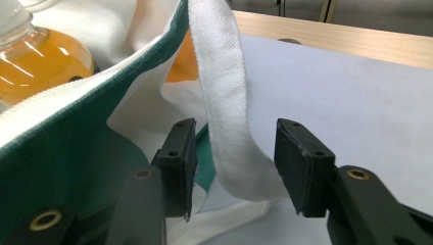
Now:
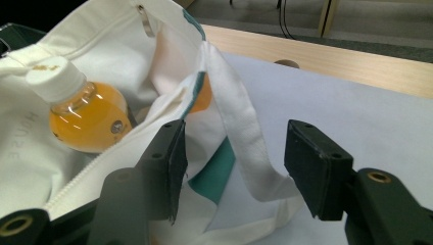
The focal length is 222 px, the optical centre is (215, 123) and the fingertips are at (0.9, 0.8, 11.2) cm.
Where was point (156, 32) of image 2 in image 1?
out of view
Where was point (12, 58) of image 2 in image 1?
out of view
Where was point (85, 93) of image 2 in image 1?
[30, 36]
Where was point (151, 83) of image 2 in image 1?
[132, 49]
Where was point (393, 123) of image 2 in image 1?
[413, 99]
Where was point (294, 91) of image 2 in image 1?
[297, 67]
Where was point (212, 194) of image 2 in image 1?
[202, 179]
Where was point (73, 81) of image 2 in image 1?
[8, 14]
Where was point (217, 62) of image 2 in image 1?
out of view
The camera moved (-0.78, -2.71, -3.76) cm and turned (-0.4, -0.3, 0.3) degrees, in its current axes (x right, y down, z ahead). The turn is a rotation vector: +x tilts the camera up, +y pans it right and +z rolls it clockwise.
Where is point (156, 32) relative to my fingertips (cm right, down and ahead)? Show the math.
Same point in image 1: out of view, so can't triangulate
Depth by eye ~ 20.5 cm
Right of the camera = (x - centre x) * depth / focal length = (156 - 215) * 20.5 / 222 = -5.4 cm
Down from the camera = (y - centre y) * depth / focal length = (32 - 123) * 20.5 / 222 = -8.4 cm
Offset = (right, down, depth) - fingertips = (-5.4, -8.4, 20.5) - (0.9, 0.8, 11.2) = (-6.3, -9.2, 9.3) cm
Between the fingers? no
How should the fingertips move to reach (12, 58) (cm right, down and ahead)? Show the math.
Same point in image 1: out of view, so can't triangulate
Depth by eye ~ 18.3 cm
Right of the camera ~ -16.9 cm
Down from the camera ~ -5.4 cm
Offset = (right, down, depth) - fingertips = (-16.9, -5.4, 18.3) - (0.9, 0.8, 11.2) = (-17.8, -6.2, 7.1) cm
Between the fingers? no
